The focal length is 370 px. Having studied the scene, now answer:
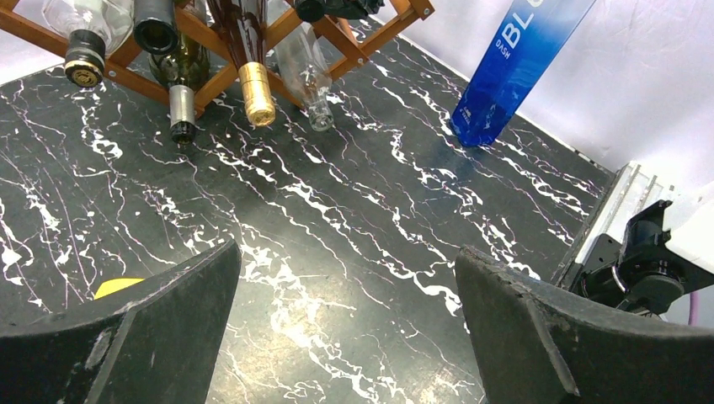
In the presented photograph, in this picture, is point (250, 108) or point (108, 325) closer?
point (108, 325)

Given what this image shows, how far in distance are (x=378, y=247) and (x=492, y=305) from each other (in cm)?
33.9

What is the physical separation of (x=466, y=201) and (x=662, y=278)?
228mm

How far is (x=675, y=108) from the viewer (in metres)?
0.534

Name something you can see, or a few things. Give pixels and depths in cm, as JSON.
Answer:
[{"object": "rack", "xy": [214, 80], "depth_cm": 47.6}]

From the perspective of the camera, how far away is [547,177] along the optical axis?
0.566m

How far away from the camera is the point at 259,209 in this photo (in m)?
0.448

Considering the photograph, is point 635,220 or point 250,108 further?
point 635,220

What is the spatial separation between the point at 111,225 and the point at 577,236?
1.969 ft

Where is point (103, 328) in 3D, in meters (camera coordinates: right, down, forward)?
(-0.047, 0.024, 0.069)

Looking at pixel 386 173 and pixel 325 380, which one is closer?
pixel 325 380

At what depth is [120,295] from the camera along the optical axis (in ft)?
0.298

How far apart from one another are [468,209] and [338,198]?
0.598ft

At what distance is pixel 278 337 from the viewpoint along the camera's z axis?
1.219 ft

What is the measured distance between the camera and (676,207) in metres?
0.347

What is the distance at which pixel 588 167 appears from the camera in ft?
1.955

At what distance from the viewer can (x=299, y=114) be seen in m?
0.547

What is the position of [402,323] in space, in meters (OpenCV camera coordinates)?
(0.057, 0.131, 0.402)
